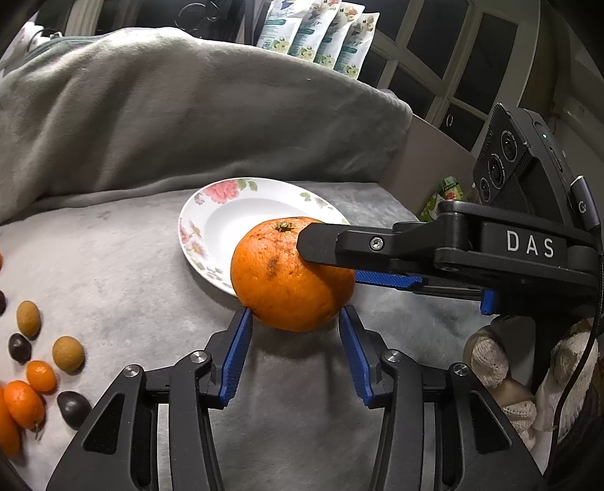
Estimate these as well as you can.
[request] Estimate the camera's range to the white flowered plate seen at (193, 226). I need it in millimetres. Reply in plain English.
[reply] The camera is 198 mm from the white flowered plate seen at (193, 226).
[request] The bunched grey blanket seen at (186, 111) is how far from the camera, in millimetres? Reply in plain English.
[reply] About 211 mm.
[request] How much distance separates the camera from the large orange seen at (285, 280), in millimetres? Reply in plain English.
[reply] 108 mm, roughly.
